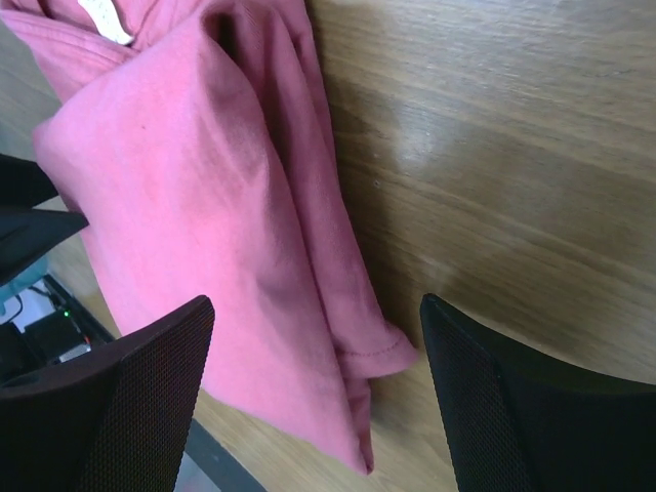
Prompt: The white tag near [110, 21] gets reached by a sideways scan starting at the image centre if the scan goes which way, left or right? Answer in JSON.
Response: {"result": "left"}

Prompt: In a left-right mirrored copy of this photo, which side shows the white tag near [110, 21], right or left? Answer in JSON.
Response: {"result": "right"}

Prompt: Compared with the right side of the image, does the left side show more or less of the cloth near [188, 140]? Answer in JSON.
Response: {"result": "more"}

